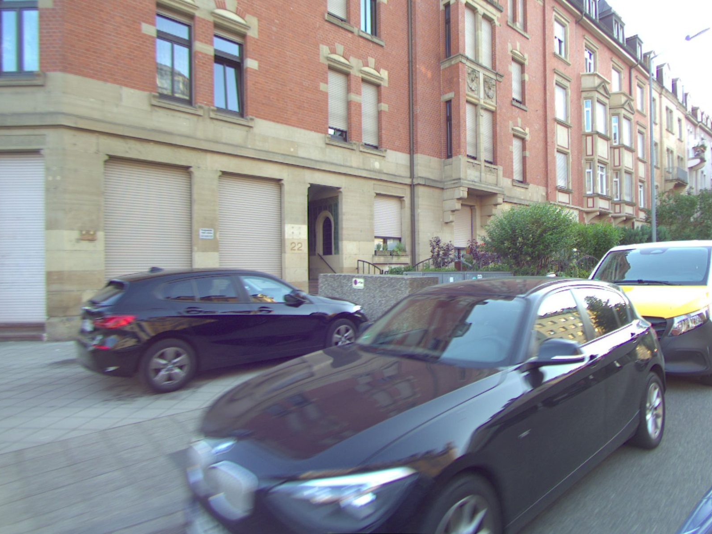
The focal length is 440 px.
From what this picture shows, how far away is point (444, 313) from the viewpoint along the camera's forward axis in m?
4.07

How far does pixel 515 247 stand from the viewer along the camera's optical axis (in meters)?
9.33

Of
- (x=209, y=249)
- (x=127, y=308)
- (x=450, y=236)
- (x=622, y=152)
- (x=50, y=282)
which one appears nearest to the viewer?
(x=127, y=308)

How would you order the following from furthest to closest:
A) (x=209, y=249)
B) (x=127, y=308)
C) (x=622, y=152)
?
(x=622, y=152) → (x=209, y=249) → (x=127, y=308)

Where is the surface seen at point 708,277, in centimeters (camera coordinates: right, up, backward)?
(464, -14, -559)

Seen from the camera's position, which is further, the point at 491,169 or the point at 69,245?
the point at 491,169

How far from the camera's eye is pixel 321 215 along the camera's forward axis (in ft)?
49.0

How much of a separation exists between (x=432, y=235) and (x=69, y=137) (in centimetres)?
1108

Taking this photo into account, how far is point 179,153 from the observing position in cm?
1071

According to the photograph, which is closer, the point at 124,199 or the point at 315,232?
the point at 124,199

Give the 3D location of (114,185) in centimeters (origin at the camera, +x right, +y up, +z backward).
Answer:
(-533, 175, -1001)

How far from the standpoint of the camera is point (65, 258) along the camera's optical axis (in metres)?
9.27

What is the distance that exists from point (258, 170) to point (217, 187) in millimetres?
1183

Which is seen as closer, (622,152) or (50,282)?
(50,282)

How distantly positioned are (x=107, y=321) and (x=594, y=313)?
5.19 meters

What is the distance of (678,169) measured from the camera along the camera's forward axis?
37.0 metres

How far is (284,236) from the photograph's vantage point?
41.1 ft

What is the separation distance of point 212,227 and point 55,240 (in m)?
3.18

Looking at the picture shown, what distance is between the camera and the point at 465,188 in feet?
52.1

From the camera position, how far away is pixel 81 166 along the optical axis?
9.45 m

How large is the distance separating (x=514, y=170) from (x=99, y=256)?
17030mm

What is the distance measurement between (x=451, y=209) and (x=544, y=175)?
9.35 meters

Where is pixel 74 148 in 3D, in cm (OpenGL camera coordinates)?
(-579, 235, -935)
